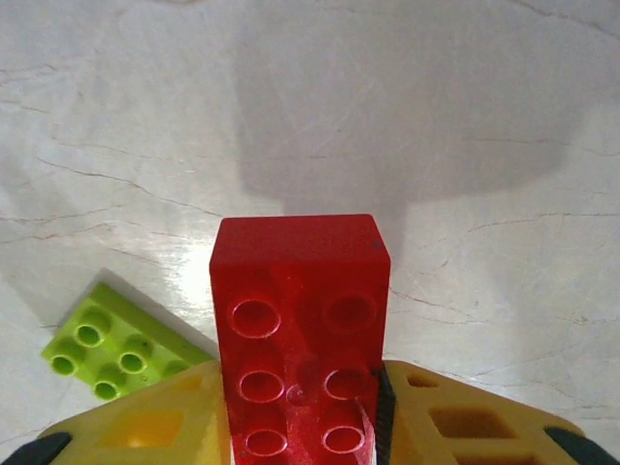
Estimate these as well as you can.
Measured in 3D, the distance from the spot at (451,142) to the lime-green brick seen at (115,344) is 12 cm.
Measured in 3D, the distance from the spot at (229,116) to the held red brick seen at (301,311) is 7 cm.
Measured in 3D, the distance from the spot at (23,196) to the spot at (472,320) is 15 cm.
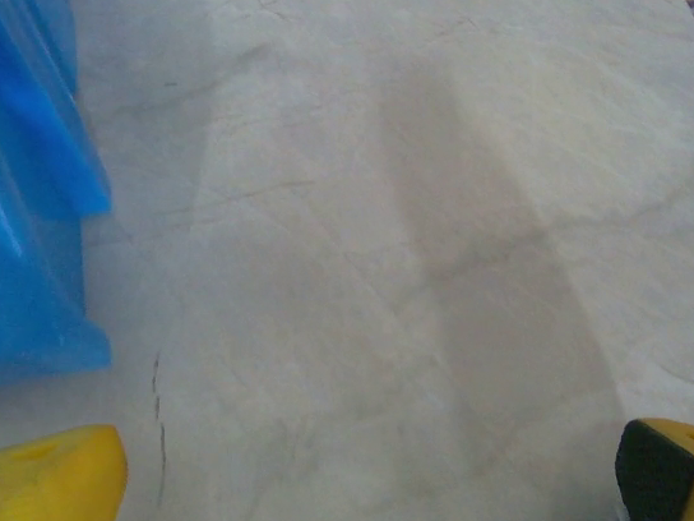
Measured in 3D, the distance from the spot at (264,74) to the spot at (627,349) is 18 cm.
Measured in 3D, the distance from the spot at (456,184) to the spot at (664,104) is 13 cm.
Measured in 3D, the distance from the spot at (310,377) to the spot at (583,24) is 23 cm.
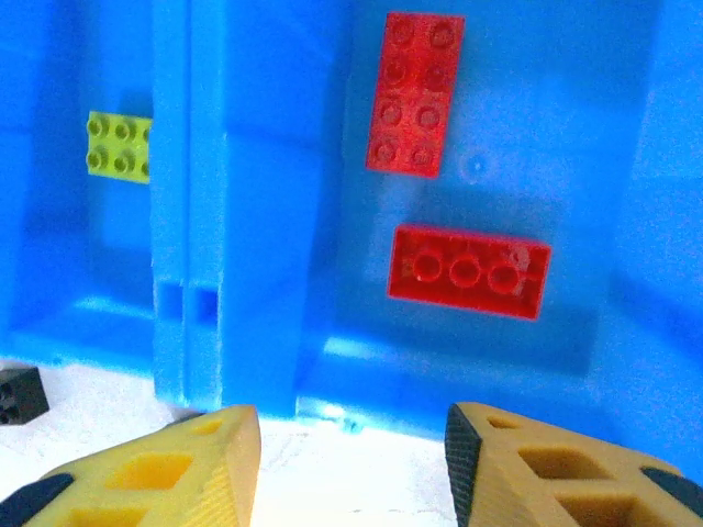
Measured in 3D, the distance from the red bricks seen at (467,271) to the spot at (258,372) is 10 cm.
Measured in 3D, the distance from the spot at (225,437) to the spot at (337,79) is 16 cm.
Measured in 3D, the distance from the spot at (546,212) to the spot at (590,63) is 6 cm.
